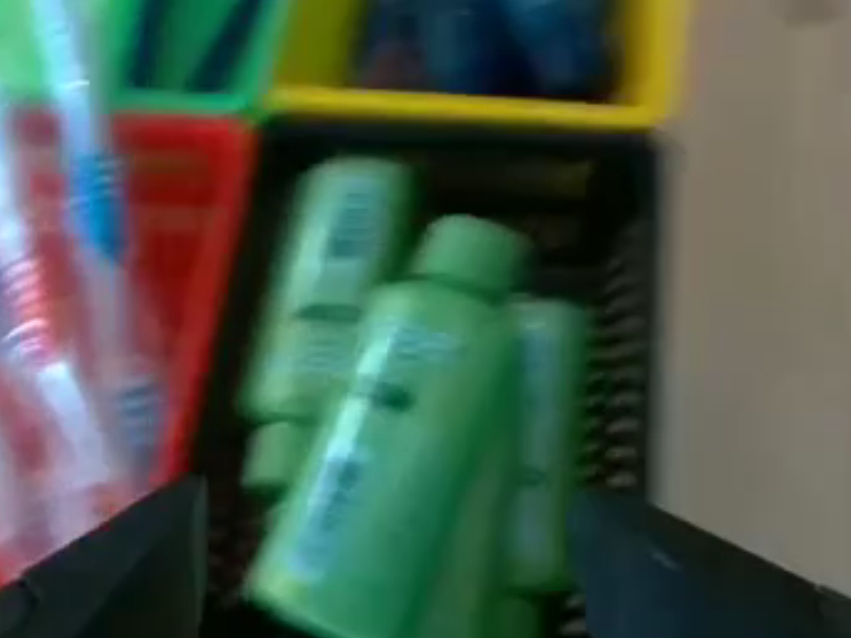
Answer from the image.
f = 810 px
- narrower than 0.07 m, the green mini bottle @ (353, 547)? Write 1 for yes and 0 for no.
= 1
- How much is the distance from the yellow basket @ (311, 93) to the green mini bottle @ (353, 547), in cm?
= 13.8
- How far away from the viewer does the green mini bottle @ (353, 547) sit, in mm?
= 186
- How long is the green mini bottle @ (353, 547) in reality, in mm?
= 113
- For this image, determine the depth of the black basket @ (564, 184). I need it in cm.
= 23.4
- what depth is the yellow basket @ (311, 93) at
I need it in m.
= 0.243
